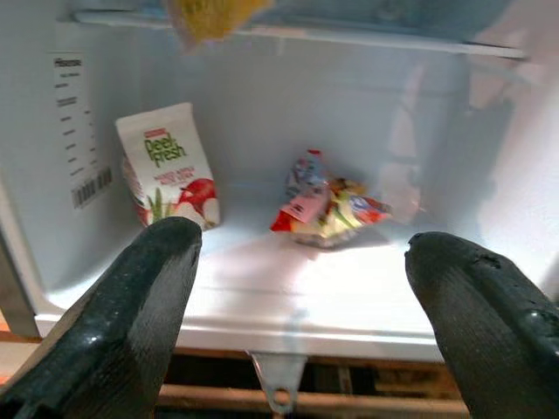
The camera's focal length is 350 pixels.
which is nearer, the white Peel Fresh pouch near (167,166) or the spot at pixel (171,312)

the spot at pixel (171,312)

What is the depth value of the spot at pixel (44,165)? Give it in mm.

241 mm

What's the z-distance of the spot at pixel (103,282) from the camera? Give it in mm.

65 mm

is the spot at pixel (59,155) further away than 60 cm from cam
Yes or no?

no

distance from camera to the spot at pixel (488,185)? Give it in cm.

29.6 cm

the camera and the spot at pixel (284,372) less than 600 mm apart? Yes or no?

yes

